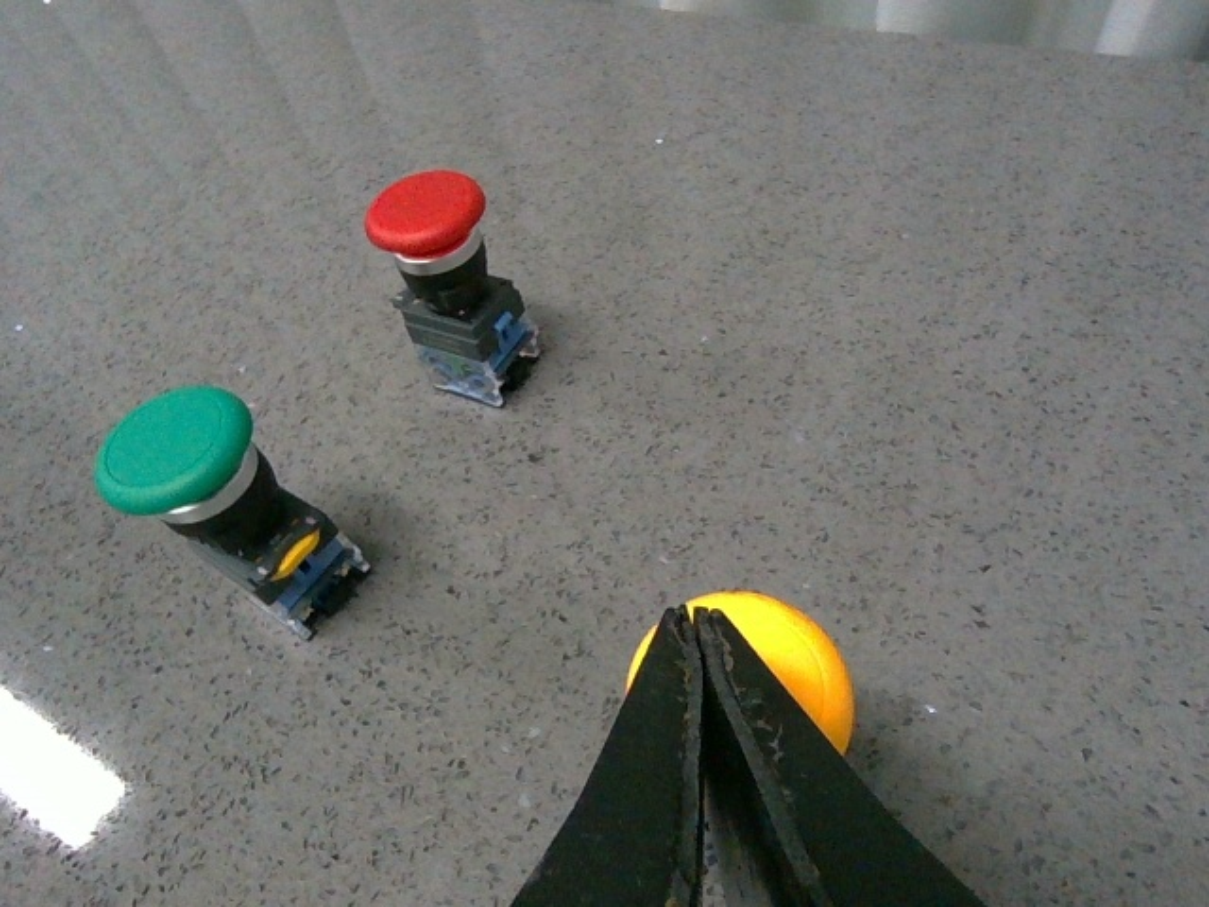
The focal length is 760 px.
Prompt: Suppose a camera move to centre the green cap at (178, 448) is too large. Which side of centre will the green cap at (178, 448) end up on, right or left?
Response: right

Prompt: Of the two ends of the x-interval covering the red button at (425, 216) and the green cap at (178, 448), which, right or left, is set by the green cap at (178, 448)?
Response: left

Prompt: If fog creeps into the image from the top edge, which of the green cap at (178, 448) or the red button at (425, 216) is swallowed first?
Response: the red button

